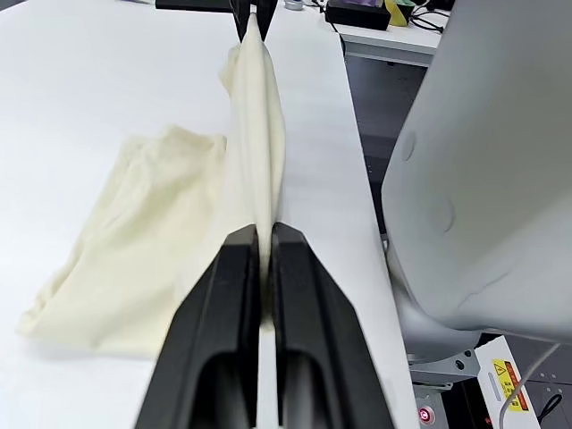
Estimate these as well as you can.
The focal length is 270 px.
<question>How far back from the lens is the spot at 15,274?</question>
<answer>198 mm.</answer>
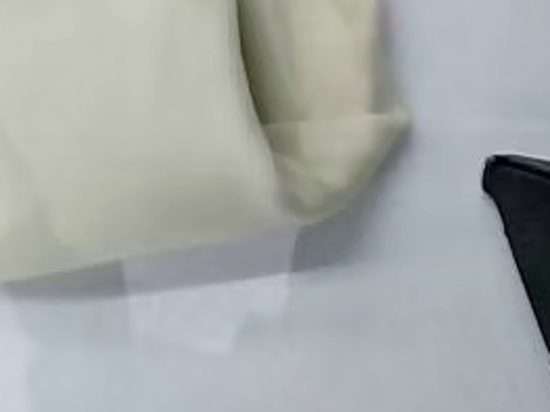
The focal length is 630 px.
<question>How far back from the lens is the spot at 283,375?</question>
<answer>111 mm.</answer>
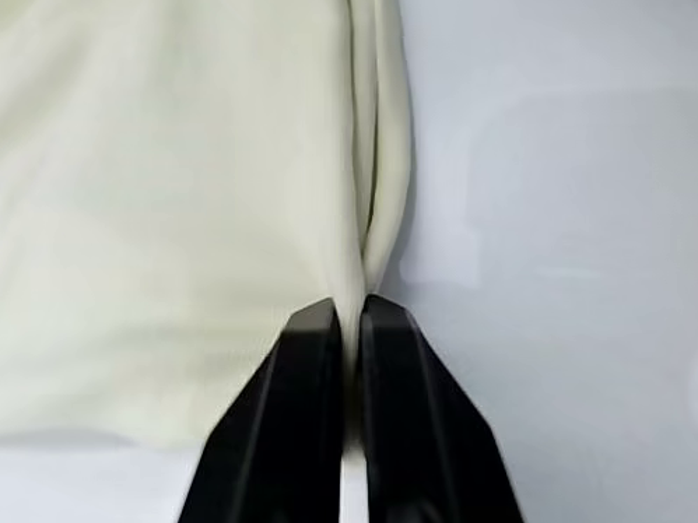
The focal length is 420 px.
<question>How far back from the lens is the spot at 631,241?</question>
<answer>94 mm.</answer>
